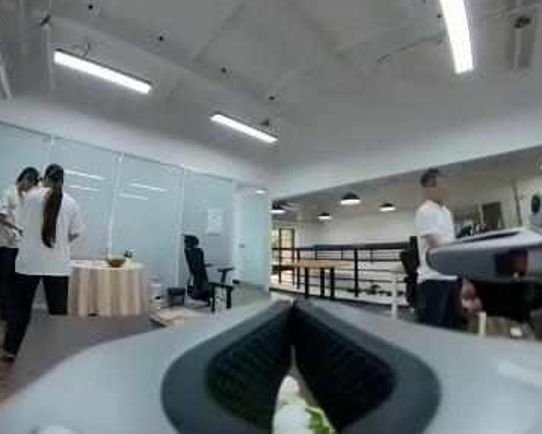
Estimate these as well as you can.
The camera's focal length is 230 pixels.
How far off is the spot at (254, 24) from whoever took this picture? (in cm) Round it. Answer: Seen from the camera, the spot at (254, 24) lies at a depth of 228 cm.
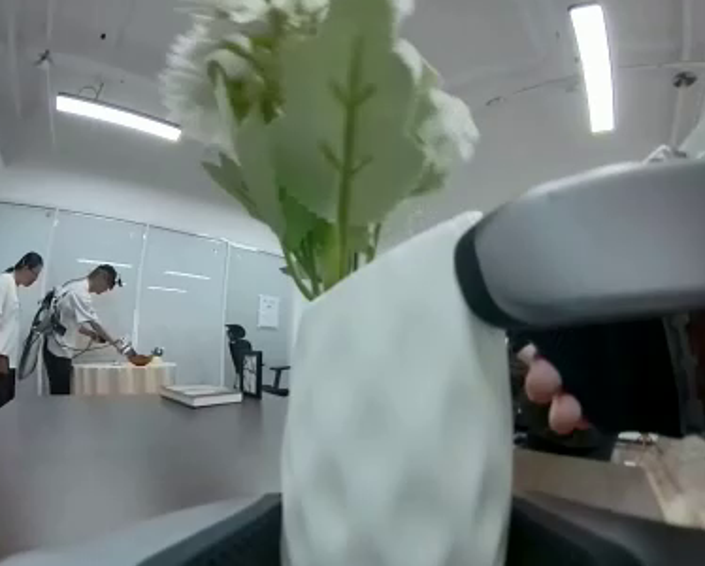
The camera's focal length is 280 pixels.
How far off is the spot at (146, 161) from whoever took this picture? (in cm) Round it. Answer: Seen from the camera, the spot at (146, 161) lies at a depth of 325 cm.
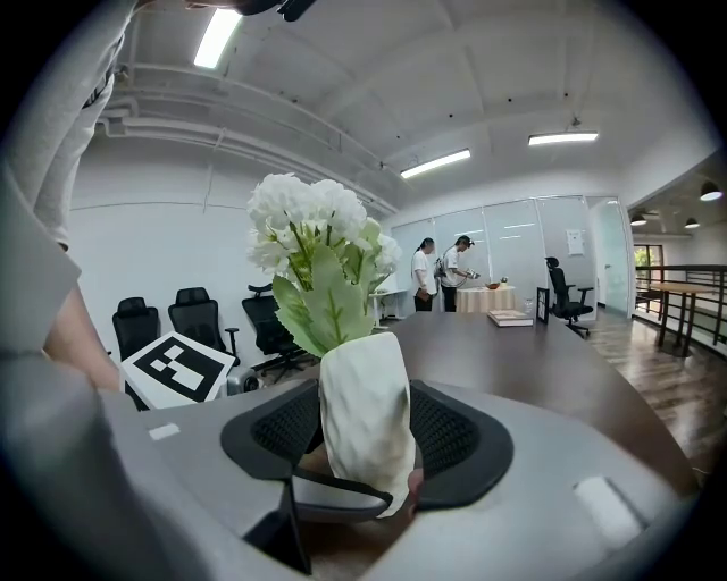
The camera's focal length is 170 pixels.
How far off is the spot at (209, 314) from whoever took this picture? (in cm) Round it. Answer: Seen from the camera, the spot at (209, 314) lies at a depth of 135 cm.
